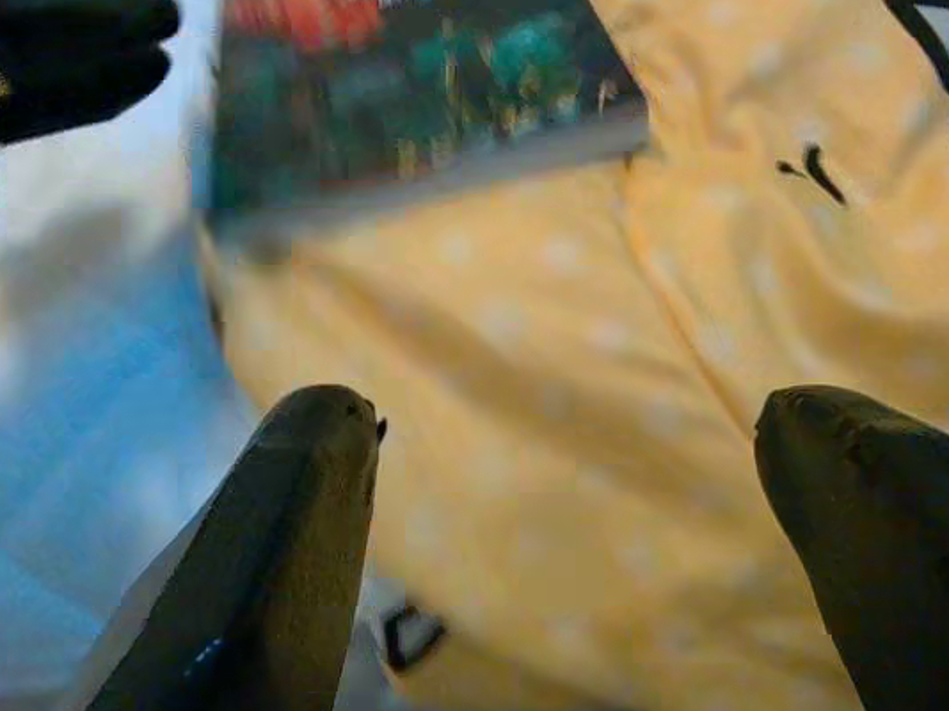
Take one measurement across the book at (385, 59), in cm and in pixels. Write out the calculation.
True size ≈ 14.1 cm
Opposite edges: (216, 102), (590, 8)
Size in the image = √((590 − 216)² + (102 − 8)²) = 386 px
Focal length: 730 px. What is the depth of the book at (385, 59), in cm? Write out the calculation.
Distance = focal length × true size / size in the image = 730 × 14.1 / 386 = 26.7 cm
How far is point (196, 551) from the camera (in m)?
0.07
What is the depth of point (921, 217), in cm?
20.9
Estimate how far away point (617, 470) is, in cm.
20.0
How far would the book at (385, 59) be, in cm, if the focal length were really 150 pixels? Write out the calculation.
Distance = focal length × true size / size in the image = 150 × 14.1 / 386 = 5.5 cm
